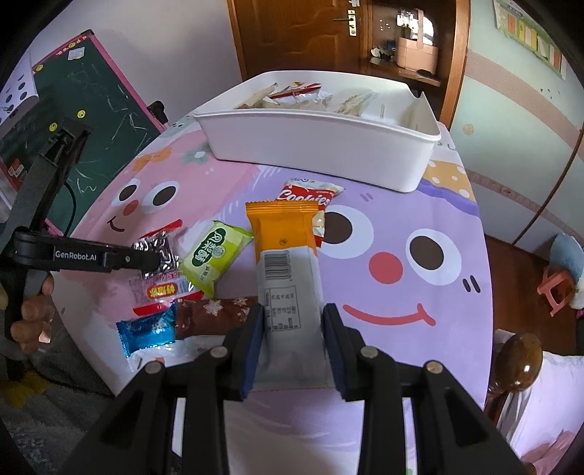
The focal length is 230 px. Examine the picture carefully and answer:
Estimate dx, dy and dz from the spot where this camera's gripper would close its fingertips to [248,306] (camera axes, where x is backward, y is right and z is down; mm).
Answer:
(-45, -37, 8)

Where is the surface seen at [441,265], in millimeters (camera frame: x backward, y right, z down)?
(-184, 147, 14)

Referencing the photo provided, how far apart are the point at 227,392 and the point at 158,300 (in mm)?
157

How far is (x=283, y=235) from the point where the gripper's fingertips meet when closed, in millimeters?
49

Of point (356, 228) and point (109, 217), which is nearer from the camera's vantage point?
point (356, 228)

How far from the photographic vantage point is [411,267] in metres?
0.19

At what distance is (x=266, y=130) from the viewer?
0.23m

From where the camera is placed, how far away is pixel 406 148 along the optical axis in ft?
0.61

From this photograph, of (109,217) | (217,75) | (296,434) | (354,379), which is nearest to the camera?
(354,379)

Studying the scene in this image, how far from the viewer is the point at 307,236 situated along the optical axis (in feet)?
0.46

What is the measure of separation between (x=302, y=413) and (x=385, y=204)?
0.724 ft

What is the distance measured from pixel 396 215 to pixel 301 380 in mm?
196

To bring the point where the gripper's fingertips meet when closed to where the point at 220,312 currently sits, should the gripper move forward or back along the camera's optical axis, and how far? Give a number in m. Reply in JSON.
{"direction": "forward", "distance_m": 0.037}

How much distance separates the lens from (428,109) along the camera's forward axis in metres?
0.21

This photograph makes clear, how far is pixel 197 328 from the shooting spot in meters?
0.16

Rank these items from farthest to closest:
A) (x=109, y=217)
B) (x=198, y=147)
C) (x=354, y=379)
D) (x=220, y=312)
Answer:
(x=198, y=147) > (x=109, y=217) > (x=220, y=312) > (x=354, y=379)

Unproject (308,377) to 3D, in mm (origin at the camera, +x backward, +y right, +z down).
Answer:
(-98, 8, 62)

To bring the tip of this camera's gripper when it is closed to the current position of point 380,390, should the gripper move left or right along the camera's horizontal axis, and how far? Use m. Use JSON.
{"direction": "right", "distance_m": 0.026}

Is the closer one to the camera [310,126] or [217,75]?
[310,126]

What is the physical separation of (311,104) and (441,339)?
0.33m

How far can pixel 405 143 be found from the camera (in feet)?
0.59

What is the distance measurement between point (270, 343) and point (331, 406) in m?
0.08

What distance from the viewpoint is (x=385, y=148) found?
19.7 centimetres

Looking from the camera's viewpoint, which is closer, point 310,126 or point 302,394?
point 302,394

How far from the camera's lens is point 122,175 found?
354mm

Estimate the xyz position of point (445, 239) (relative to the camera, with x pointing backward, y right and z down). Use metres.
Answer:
(-0.200, 0.164, -0.014)

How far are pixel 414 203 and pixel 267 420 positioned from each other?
0.861 ft
